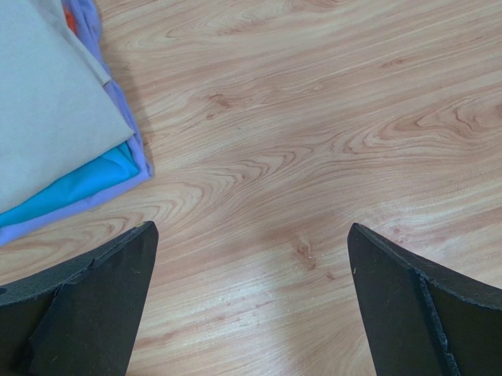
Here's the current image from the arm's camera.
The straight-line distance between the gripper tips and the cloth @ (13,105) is 254 mm.
